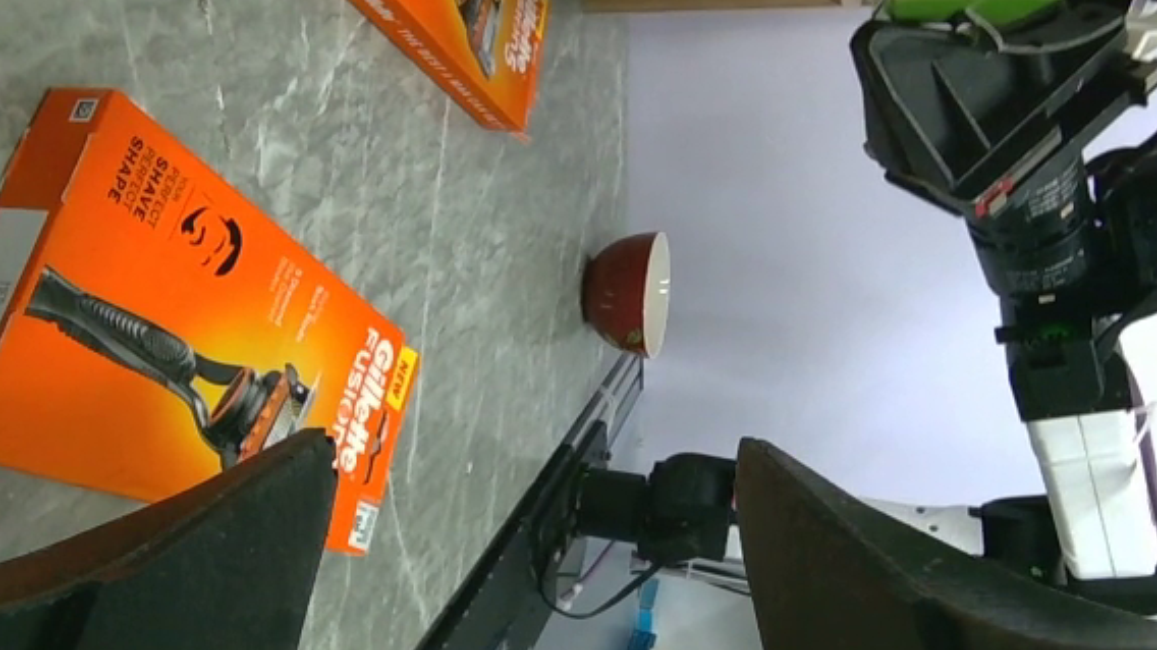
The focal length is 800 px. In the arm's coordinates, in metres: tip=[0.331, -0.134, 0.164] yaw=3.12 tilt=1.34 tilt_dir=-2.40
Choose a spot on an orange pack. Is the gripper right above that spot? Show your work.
Orange pack: pixel (135, 333)
Going straight down, the gripper lands at: (22, 400)
Error right in the picture ≈ 0.035 m
Error up in the picture ≈ 0.013 m
Picture right, in the arm's axes = (cos(yaw), sin(yaw)) = (cos(3.12), sin(3.12)) = (-1.000, 0.022)
Picture up, in the arm's axes = (-sin(yaw), cos(yaw)) = (-0.022, -1.000)
Move = error right × picture right + error up × picture up = 0.035 × (-1.000, 0.022) + 0.013 × (-0.022, -1.000) = (-0.035, -0.012) m
New position = tip + move = (0.331, -0.134) + (-0.035, -0.012) = (0.296, -0.146) m
Length of the move = √((-0.035)² + (-0.012)²) = 0.037 m
Lined up (within 0.02 m)? 0.037 ≥ 0.02, so no
